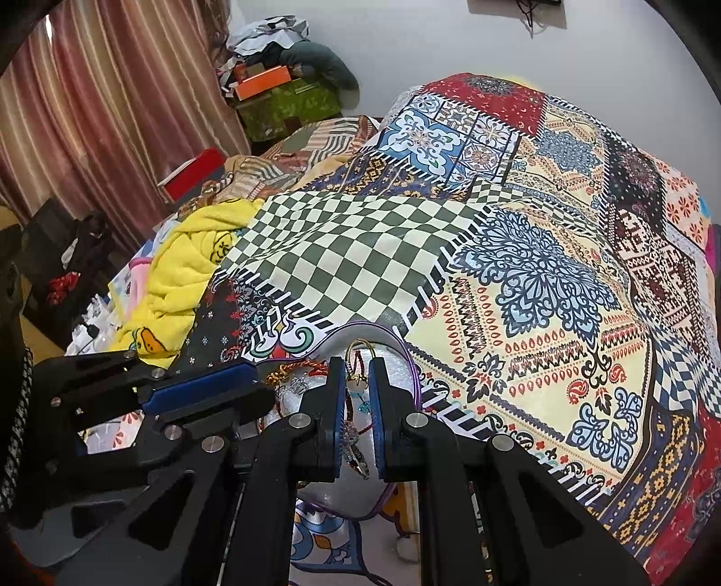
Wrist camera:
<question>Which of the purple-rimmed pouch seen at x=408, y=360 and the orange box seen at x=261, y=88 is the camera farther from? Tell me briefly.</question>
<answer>Farther: the orange box</answer>
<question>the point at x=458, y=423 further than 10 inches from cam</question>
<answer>no</answer>
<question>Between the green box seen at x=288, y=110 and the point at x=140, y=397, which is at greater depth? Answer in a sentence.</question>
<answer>The green box seen at x=288, y=110 is deeper.</answer>
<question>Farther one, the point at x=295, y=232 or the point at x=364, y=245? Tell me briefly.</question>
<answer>the point at x=295, y=232</answer>
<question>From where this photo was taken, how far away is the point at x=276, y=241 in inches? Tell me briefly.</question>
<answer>Roughly 11.3 inches from the viewpoint.</answer>
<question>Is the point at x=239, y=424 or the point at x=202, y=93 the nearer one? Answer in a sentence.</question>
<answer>The point at x=239, y=424 is the nearer one.</answer>
